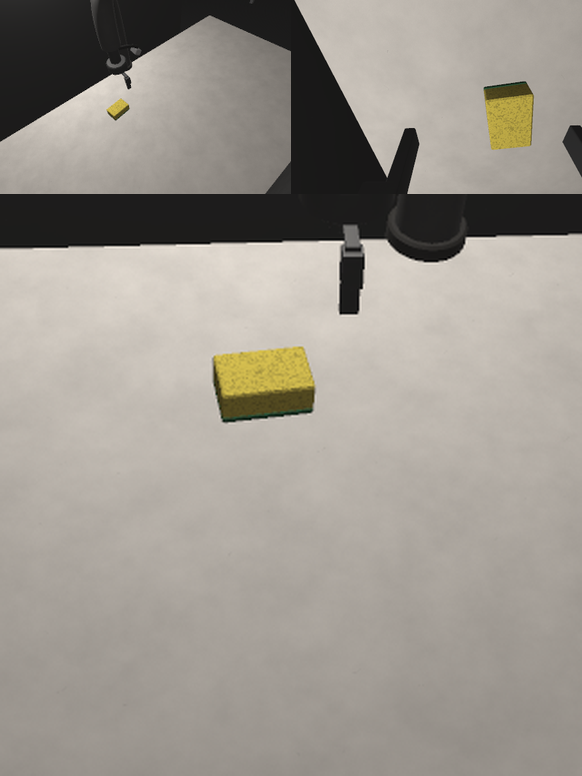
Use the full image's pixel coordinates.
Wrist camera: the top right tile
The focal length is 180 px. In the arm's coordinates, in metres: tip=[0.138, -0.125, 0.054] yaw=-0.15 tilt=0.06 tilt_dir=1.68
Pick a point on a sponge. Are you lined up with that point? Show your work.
Sponge: pixel (509, 115)
Spot straight below the gripper: (480, 65)
Gap right in the image ≈ 0.036 m
Gap up in the image ≈ -0.053 m
Image right, in the arm's axes = (cos(yaw), sin(yaw)) = (cos(-0.15), sin(-0.15)) = (0.989, -0.149)
Image up, in the arm's axes = (-sin(yaw), cos(yaw)) = (0.149, 0.989)
Move = gap right * image right + gap up * image up = 0.036 * (0.989, -0.149) + (-0.053) * (0.149, 0.989) = (0.028, -0.058) m
Target = tip + move = (0.138, -0.125) + (0.028, -0.058) = (0.166, -0.183) m
Length of the move = sqrt(0.028^2 + (-0.058)^2) = 0.064 m
Lined up (within 0.02 m)? 0.064 >= 0.02, so no
